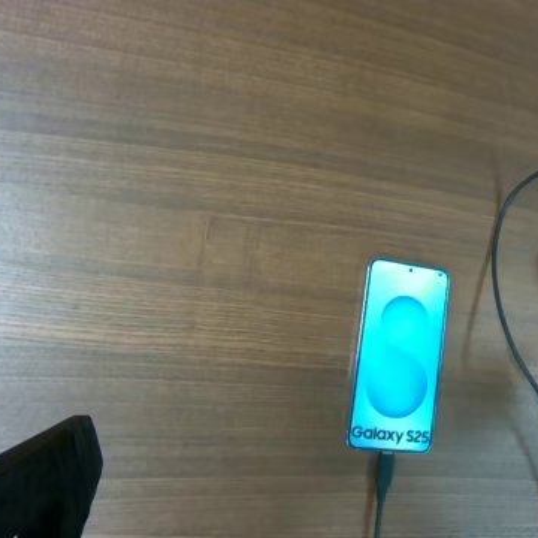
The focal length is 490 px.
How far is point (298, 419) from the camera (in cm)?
36.1
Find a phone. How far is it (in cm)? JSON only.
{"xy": [399, 359], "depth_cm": 38.0}
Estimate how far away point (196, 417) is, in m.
0.339
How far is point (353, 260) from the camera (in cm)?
38.5
